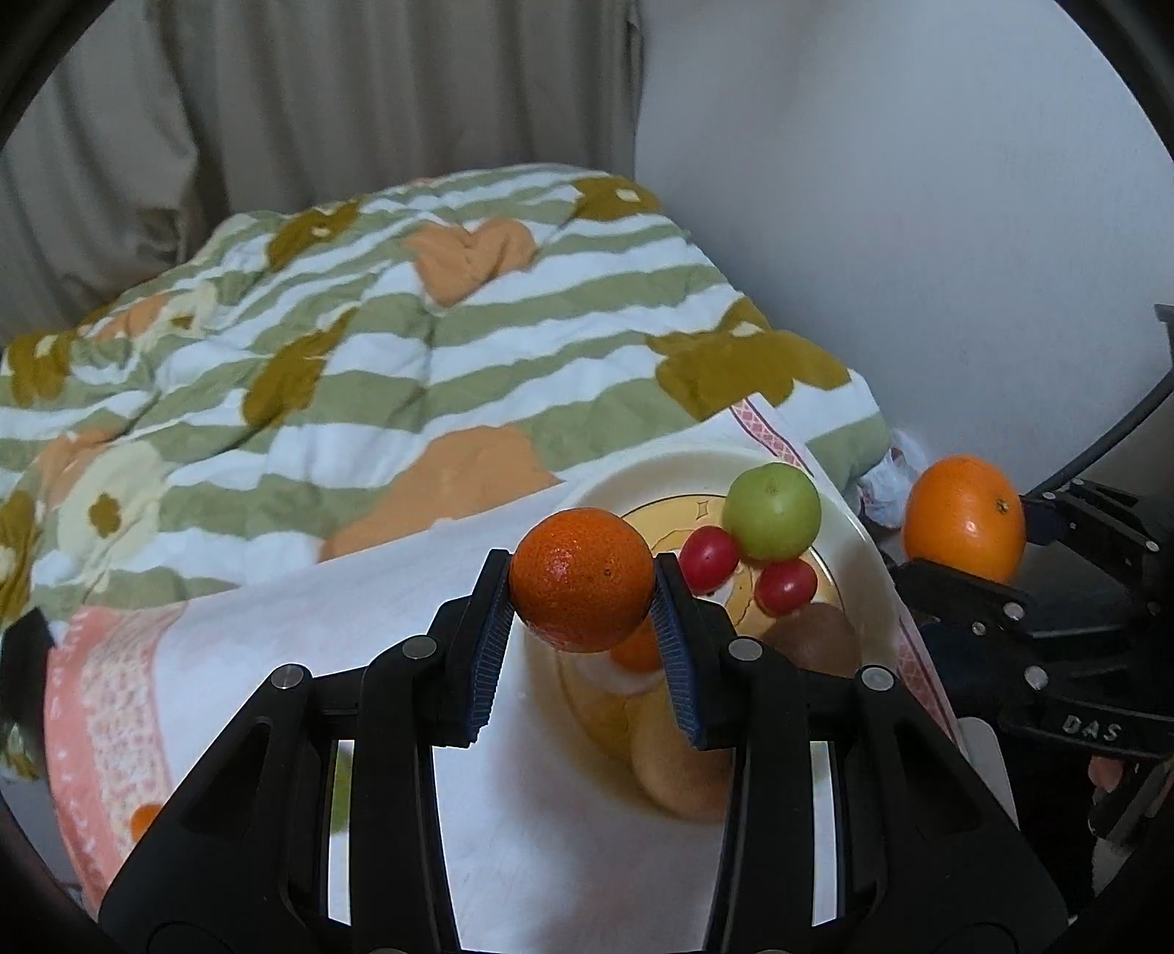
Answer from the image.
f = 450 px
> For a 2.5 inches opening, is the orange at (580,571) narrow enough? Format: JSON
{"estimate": true}
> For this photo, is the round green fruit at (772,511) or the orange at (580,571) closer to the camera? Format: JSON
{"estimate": "orange"}
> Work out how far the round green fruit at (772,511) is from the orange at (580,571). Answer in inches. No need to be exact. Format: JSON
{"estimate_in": 5}
